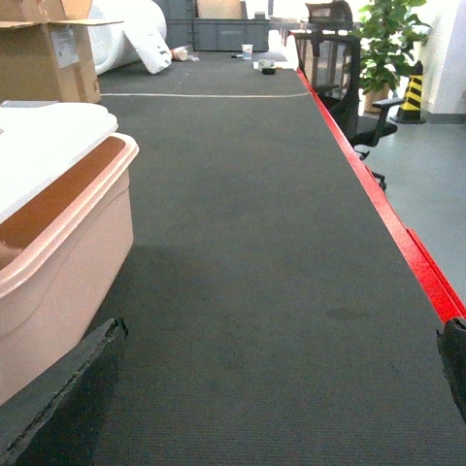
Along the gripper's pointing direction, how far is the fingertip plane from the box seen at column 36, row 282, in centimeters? approximately 14.0cm
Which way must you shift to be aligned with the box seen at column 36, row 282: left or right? left
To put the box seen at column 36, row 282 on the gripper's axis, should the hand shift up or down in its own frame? down
